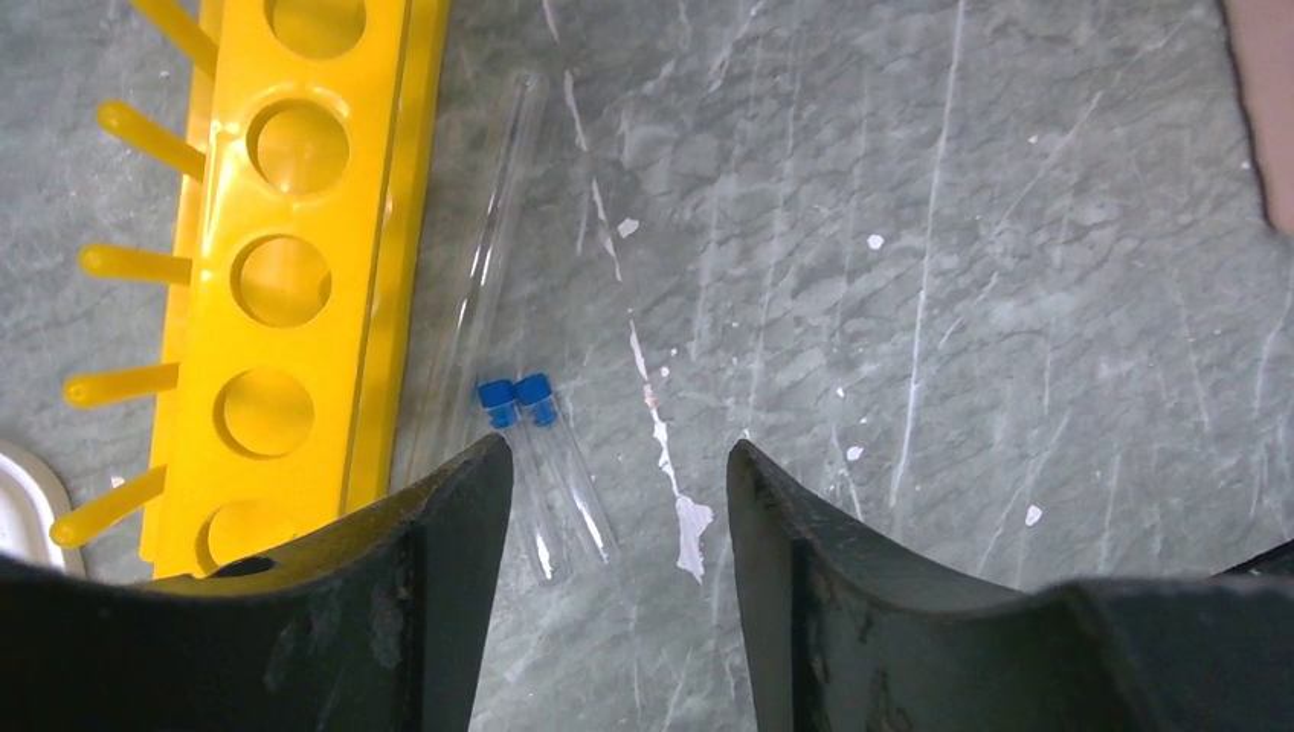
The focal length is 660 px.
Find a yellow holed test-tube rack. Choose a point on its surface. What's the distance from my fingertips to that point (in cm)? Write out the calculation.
Where the fingertips would meet: pixel (618, 447), depth ≈ 14.9 cm
Yellow holed test-tube rack: pixel (298, 159), depth ≈ 15.8 cm
Forward = object depth - fingertip depth = 15.8 - 14.9 = 0.9 cm
Right of the fingertips ≈ -7.8 cm
Down from the fingertips ≈ -6.8 cm
Total distance = √(forward² + right² + down²) = √(0.9² + (-7.8)² + (-6.8)²) = 10.4 cm
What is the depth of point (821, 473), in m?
0.293
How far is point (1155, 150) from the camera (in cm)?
32.6
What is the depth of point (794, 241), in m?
0.282
